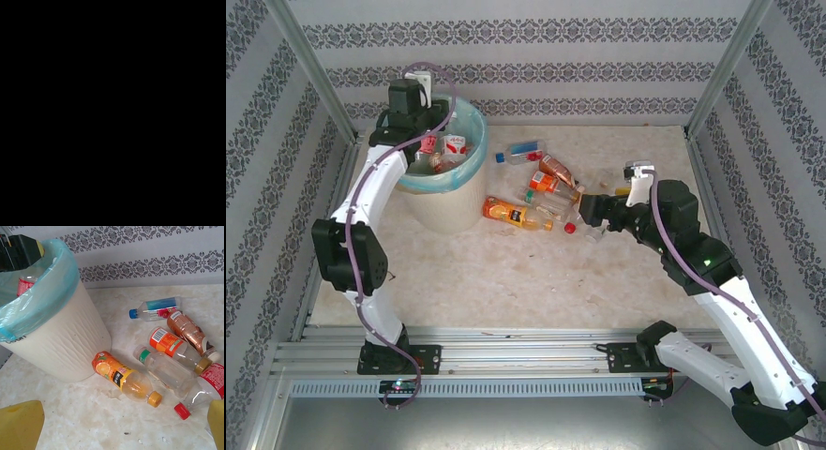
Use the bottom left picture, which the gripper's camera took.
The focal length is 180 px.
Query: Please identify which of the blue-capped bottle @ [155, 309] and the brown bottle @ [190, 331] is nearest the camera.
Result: The brown bottle.
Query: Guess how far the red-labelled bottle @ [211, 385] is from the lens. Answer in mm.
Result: 330 mm.
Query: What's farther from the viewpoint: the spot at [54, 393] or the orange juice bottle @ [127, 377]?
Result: The spot at [54, 393].
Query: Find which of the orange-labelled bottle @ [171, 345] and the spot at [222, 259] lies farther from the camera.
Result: The spot at [222, 259].
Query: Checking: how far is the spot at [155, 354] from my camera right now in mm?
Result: 438 mm.
